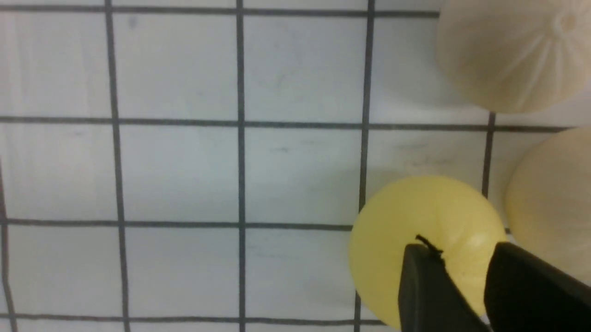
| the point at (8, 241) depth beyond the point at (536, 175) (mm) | 25 |
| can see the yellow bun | Yep. |
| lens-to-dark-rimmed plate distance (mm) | No dark-rimmed plate in this image. |
